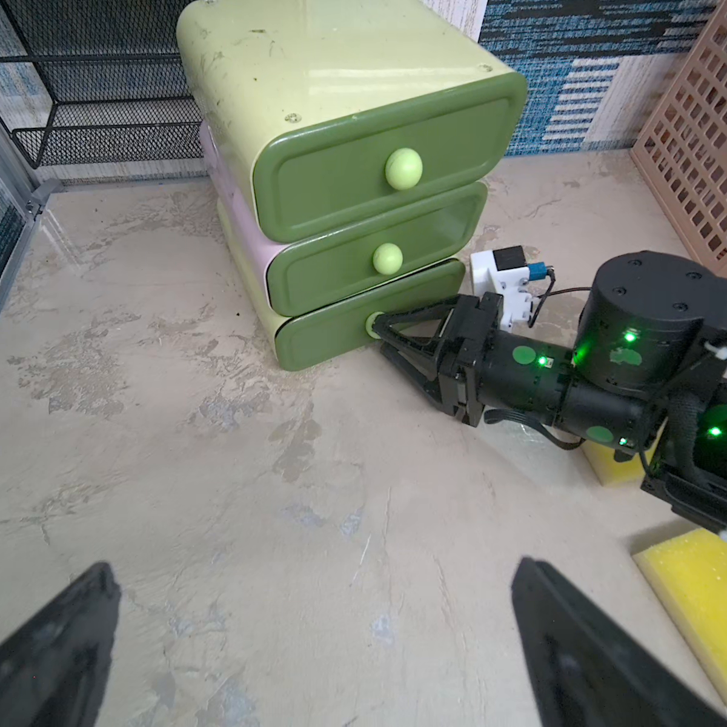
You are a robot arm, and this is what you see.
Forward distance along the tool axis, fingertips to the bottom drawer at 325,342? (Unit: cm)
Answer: 28.3 cm.
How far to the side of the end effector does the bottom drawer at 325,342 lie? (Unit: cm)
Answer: Right 0.2 cm.
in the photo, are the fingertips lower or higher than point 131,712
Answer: Higher.
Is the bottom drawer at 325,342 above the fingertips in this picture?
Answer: Yes.
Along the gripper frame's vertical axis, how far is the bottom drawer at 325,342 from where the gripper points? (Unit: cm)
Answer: Down 7.5 cm.
